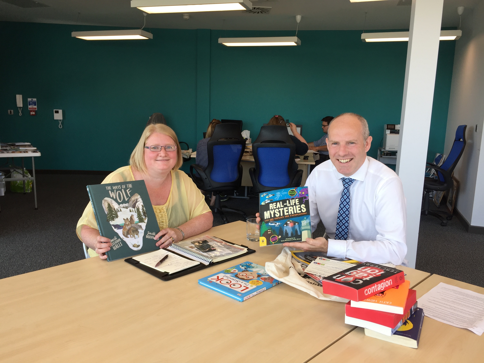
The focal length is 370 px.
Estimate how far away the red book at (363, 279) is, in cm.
114.5
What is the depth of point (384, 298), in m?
1.101
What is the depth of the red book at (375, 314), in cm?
109.9
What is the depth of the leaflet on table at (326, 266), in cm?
147.0
